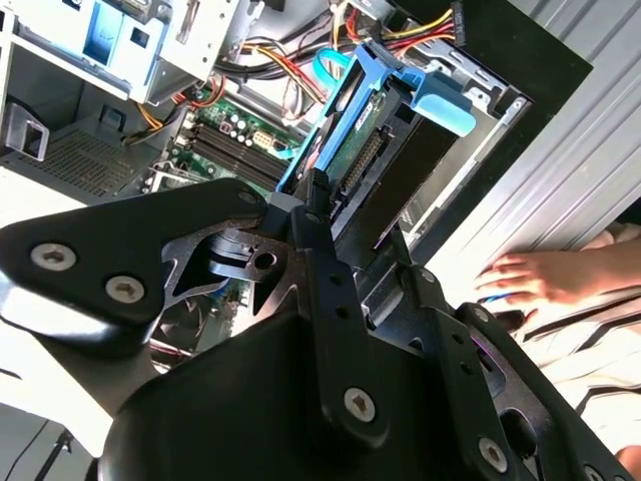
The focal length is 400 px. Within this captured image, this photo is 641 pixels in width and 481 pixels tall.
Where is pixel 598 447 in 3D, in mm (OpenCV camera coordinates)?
(62, 46, 87)

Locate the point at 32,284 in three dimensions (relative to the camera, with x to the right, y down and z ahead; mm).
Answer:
(-45, 7, 62)

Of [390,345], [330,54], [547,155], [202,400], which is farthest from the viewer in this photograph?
[547,155]

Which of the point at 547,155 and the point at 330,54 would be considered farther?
the point at 547,155

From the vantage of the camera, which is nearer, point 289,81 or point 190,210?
point 190,210

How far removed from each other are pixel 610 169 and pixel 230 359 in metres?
0.547

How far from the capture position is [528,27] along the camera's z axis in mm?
240

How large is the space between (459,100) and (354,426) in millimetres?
98

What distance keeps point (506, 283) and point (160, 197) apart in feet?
1.644

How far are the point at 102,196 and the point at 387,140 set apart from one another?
0.303 meters

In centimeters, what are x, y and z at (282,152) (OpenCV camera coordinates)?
(-4.0, -9.4, 43.3)

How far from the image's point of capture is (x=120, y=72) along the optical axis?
0.261 m

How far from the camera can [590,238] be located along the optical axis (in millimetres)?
513

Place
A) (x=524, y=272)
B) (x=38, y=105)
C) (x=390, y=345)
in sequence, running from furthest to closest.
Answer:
1. (x=524, y=272)
2. (x=38, y=105)
3. (x=390, y=345)

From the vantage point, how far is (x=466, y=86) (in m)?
0.277

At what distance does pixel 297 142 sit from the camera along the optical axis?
1.449ft

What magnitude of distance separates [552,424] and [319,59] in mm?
255

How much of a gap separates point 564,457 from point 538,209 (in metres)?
0.479

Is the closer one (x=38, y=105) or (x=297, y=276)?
(x=297, y=276)

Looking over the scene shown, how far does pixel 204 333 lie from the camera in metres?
0.460

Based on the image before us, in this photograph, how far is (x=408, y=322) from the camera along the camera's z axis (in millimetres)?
111

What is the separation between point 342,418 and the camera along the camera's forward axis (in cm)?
6.2

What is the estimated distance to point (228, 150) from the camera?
43.7 cm
